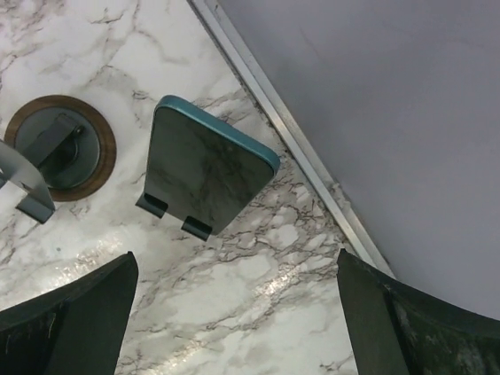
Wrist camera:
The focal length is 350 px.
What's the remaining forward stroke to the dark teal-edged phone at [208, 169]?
The remaining forward travel before the fingers are even with the dark teal-edged phone at [208, 169] is 2.8 in.
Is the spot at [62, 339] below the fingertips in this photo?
Yes.
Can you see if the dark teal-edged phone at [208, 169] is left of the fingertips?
Yes
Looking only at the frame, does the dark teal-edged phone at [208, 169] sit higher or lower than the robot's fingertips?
In the frame, the dark teal-edged phone at [208, 169] appears higher than the robot's fingertips.
